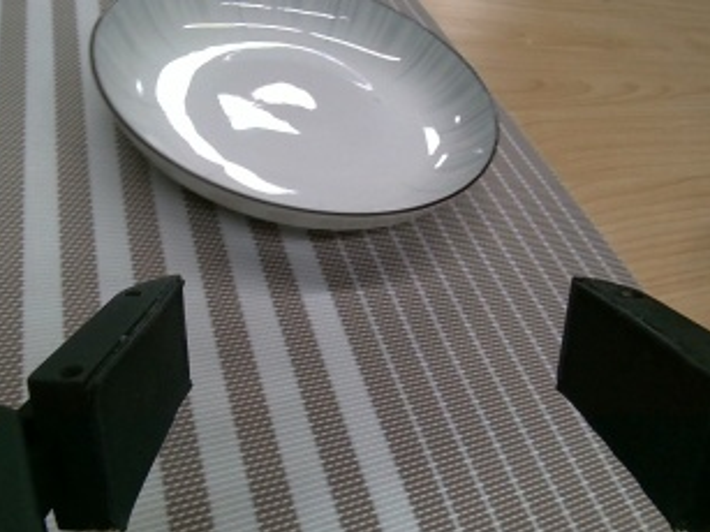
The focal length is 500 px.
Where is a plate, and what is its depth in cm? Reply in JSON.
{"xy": [299, 105], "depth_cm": 25.2}
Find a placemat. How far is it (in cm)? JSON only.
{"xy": [380, 433], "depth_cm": 16.1}
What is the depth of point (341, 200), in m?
0.217
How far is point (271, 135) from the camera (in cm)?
23.5
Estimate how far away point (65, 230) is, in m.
0.178
